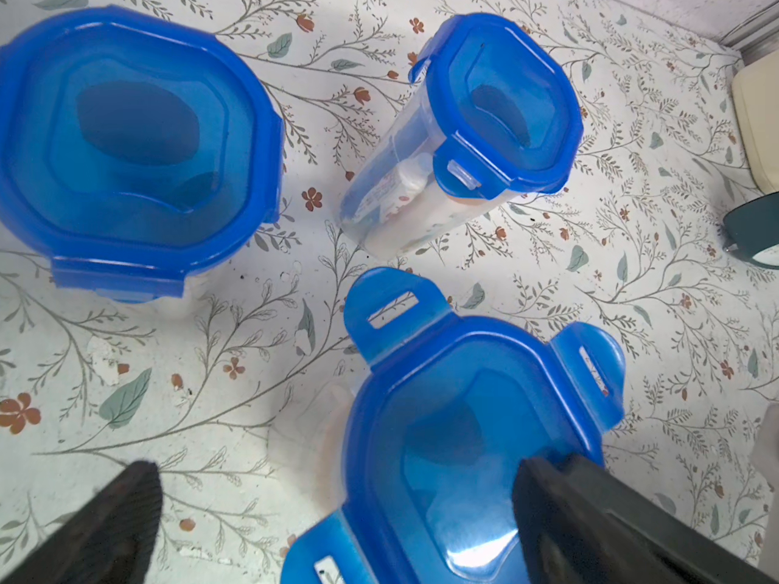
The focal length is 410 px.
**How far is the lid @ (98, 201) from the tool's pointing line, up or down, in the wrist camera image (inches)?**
1.8 up

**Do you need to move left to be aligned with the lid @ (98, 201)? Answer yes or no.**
Yes.

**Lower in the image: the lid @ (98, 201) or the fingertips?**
The fingertips.

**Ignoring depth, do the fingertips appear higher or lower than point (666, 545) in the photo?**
Higher.

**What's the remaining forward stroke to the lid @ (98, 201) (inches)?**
2.0

